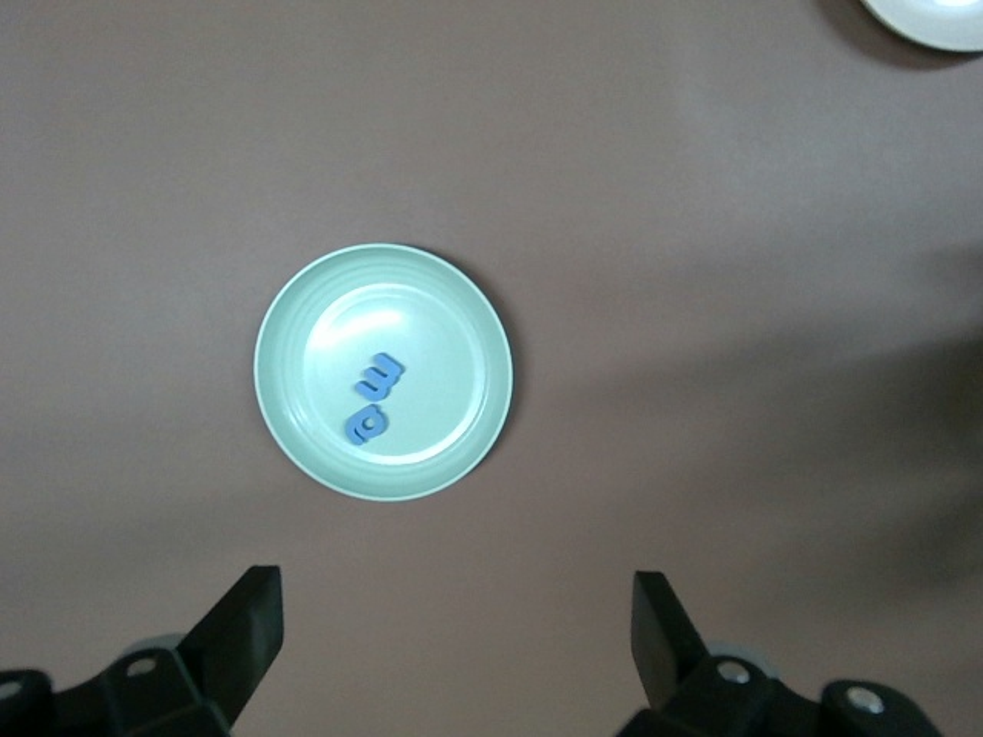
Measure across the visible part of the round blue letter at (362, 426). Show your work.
Actual size: about 3.3 cm
Opposite edges: (348, 434), (383, 415)
Size in the image = sqrt((383 - 348)^2 + (434 - 415)^2) = 40 px
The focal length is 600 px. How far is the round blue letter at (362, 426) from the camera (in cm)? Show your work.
Depth = focal length * actual size / size in the image = 600 * 3.3 / 40 = 49.5 cm
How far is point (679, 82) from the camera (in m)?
0.441
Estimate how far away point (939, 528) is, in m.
0.489
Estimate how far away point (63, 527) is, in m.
0.512
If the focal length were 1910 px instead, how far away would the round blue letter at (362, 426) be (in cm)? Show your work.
Depth = focal length * actual size / size in the image = 1910 * 3.3 / 40 = 157.6 cm
